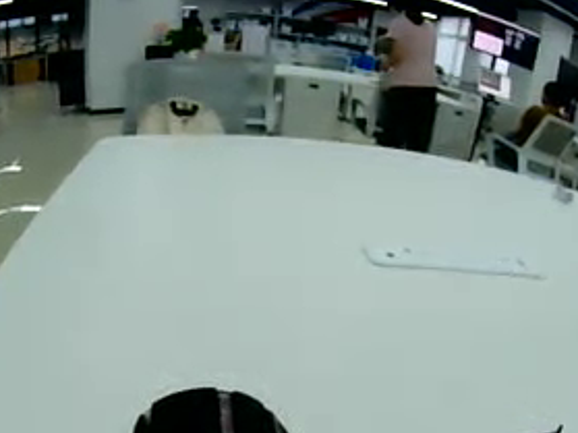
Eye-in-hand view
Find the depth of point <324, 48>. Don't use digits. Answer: Five hundred sixty-nine centimetres
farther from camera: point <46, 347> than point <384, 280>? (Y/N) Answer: N
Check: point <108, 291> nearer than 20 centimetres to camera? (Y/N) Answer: N
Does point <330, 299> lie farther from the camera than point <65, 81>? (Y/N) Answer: N
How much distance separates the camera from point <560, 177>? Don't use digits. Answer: Three hundred seven centimetres
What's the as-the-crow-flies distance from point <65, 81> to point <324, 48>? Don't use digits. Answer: Three hundred forty-three centimetres
